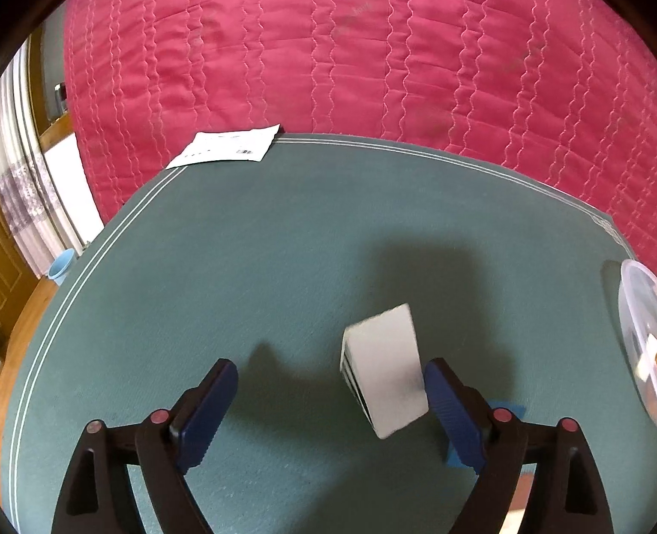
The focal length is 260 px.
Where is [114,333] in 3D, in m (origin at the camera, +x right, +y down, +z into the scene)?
(-0.150, 0.042, 0.135)

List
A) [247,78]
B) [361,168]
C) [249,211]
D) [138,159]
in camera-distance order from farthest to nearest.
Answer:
1. [138,159]
2. [247,78]
3. [361,168]
4. [249,211]

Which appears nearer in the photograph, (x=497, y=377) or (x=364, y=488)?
(x=364, y=488)

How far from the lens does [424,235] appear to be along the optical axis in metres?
0.201

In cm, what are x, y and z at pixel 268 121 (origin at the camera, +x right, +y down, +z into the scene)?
(-9.1, -22.2, 35.1)

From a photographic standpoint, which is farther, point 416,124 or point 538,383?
point 416,124

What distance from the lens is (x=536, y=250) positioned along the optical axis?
19.7 centimetres

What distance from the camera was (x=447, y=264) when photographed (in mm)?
180

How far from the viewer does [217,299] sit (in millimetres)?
158

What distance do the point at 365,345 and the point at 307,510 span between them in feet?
0.267

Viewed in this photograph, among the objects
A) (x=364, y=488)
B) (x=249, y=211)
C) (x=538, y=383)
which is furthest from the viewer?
(x=249, y=211)

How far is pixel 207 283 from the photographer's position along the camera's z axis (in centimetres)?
16.7

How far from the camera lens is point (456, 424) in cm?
7.0

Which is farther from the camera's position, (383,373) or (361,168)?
(361,168)

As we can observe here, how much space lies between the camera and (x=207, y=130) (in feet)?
1.191

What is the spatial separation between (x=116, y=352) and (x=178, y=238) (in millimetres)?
108

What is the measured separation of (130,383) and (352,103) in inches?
15.46

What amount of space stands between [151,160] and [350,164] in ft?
1.320

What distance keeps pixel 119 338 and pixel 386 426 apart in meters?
0.174

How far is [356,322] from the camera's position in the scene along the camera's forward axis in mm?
148

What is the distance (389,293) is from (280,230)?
0.319 feet

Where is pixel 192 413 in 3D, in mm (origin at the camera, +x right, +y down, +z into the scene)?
(-44, 46, 67)

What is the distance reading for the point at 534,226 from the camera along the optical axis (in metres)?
0.225
